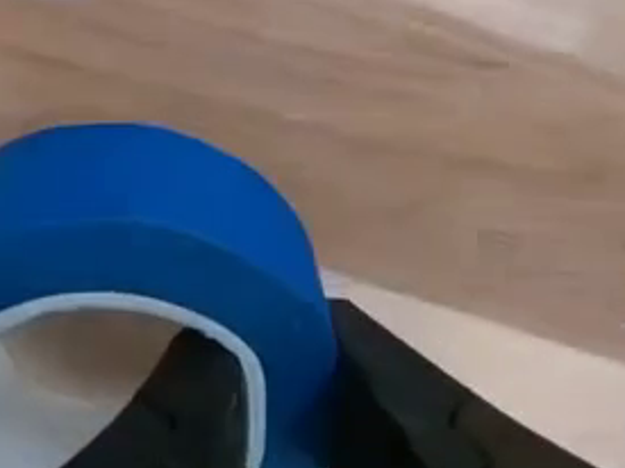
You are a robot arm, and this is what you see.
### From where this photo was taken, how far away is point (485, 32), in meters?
0.117 meters

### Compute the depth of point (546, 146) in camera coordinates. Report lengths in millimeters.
127 millimeters

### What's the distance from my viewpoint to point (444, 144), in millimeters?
126 millimeters

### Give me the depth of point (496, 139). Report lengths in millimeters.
126 millimeters

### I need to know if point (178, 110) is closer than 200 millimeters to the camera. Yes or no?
yes

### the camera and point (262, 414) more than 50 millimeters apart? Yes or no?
yes

